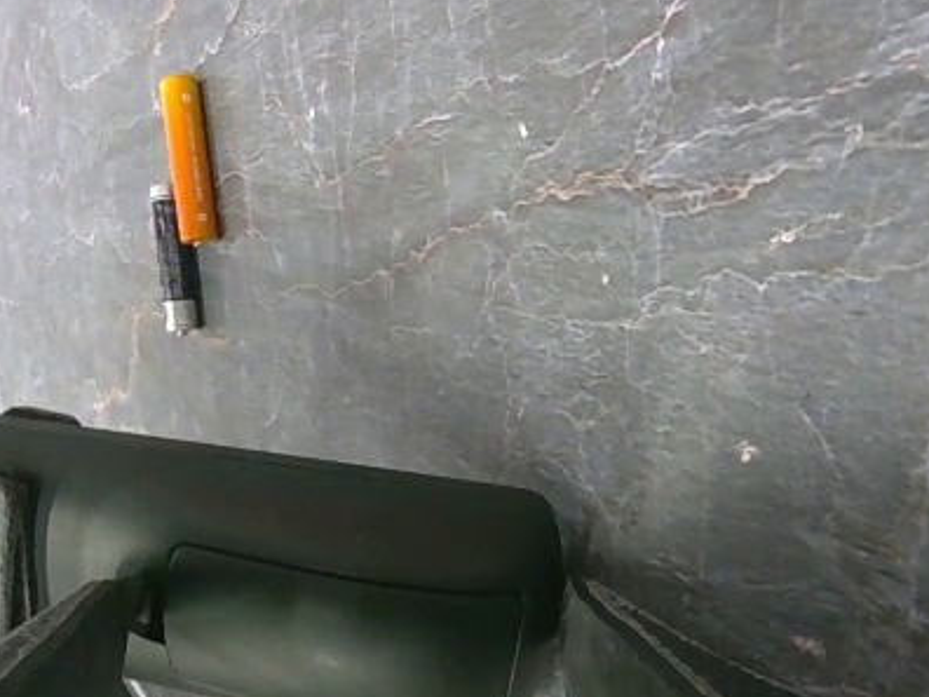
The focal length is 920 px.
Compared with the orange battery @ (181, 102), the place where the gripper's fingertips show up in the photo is lower.
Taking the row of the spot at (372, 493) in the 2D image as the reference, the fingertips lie below it.
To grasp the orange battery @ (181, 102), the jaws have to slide left.
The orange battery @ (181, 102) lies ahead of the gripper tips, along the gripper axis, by 15.0 cm.
